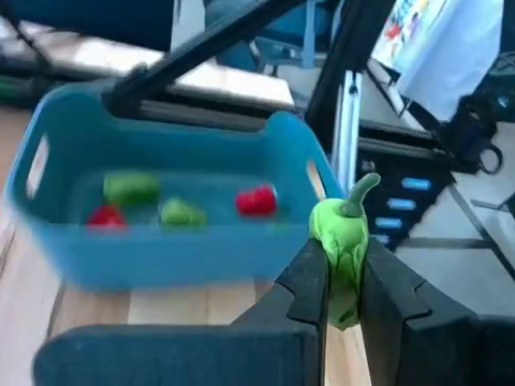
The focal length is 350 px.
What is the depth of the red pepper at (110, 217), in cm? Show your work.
Real span ≈ 2.4 cm
Edge pixels: (90, 217), (122, 217)
Apparent span = 122 − 90 = 32 px
Depth = focal length × real span / apparent span = 350 × 2.4 / 32 = 26.2 cm
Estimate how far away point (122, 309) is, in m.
0.23
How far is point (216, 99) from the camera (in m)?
0.42
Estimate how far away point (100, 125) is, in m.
0.28
